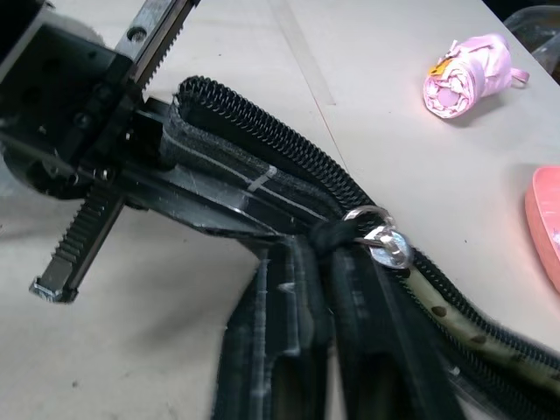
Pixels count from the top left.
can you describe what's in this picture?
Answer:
a black gripper is holding the edge of a dark zippered item with a silver ring on it, over a pale table with a rolled-up pink bundle and part of a pink object at the right.
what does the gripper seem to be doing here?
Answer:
handling a zippered item
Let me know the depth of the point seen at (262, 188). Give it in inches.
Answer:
3.7
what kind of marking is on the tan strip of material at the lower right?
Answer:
dark spots
